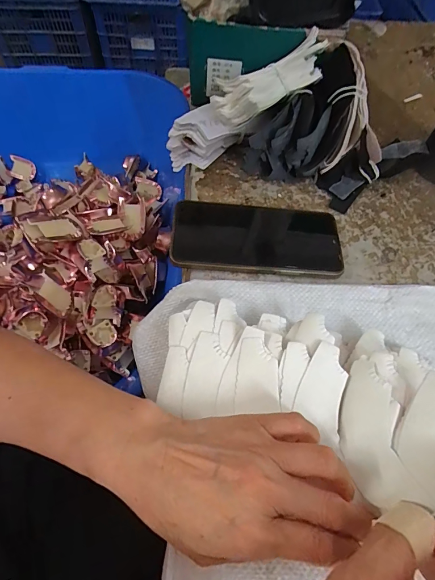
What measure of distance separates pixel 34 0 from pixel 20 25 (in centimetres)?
11.4

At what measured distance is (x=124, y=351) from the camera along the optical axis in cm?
43.5

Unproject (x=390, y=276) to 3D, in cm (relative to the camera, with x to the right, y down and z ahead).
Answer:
(17.0, -1.3, 34.2)

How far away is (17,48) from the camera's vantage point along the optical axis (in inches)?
61.44

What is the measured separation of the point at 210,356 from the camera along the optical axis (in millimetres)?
259

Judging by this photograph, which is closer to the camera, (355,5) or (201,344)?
(201,344)

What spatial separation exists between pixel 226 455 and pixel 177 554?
0.279 feet

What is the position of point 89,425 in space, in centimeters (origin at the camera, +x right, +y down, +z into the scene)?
(-7.5, 7.9, 20.4)

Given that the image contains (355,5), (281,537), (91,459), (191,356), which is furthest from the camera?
(355,5)

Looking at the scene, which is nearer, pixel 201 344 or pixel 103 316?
pixel 201 344

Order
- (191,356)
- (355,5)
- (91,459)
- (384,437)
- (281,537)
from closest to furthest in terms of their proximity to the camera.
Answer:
(281,537) < (91,459) < (384,437) < (191,356) < (355,5)

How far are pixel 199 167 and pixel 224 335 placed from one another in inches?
8.79

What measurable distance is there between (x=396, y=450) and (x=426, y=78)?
0.571 metres

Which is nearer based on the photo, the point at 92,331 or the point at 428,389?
the point at 428,389

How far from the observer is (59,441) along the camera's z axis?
206mm

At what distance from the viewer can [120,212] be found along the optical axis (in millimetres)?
469

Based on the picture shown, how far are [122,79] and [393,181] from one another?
1.664ft

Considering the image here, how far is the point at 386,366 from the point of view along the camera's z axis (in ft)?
0.819

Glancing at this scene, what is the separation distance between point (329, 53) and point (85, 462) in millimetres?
464

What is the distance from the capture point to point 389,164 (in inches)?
15.68

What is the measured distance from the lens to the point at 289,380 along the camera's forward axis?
24.7cm

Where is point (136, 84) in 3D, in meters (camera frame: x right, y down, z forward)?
(-0.152, -0.382, 0.651)

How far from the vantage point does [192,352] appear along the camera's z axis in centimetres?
26.3
